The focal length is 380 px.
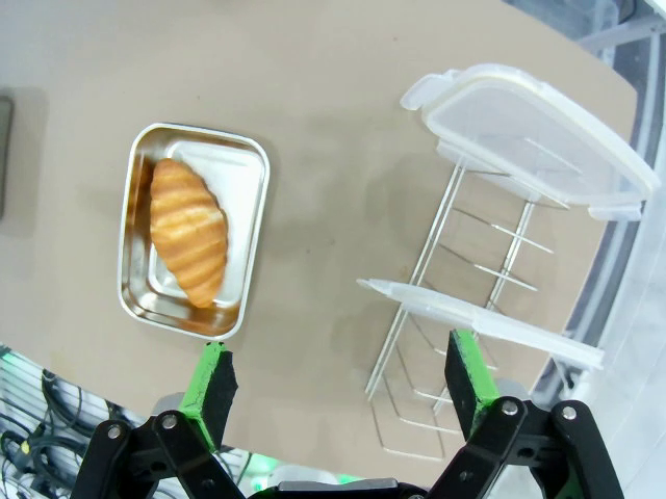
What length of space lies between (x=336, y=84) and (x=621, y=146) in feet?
0.82

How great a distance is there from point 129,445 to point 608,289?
5.577ft

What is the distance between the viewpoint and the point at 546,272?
0.38 metres

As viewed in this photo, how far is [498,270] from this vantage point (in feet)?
1.25

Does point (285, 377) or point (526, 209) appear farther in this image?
point (285, 377)

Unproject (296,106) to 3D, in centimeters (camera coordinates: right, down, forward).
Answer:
(-3.5, -14.3, 33.6)

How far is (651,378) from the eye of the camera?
38.13 inches

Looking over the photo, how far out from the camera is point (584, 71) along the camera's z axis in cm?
32.4

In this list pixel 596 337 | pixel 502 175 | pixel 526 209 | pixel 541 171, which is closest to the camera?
pixel 541 171

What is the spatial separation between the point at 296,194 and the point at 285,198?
10mm

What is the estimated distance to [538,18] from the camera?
3.358 feet

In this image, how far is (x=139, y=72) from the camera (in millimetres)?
321

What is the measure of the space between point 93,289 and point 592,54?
63.9 centimetres

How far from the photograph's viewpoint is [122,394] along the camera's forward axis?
418mm

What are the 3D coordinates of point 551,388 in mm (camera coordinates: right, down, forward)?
(930, 554, 1373)

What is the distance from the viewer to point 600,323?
1.33m

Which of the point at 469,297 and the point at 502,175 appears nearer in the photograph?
the point at 502,175

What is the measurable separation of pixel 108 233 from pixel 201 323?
0.15 m

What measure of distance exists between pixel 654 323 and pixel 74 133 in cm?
167.4

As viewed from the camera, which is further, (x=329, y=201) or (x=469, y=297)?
(x=469, y=297)

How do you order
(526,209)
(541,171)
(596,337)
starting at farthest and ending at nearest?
1. (596,337)
2. (526,209)
3. (541,171)

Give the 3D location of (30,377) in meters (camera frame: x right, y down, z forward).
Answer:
(-0.614, 0.243, 0.569)

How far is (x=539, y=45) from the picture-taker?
0.32 meters
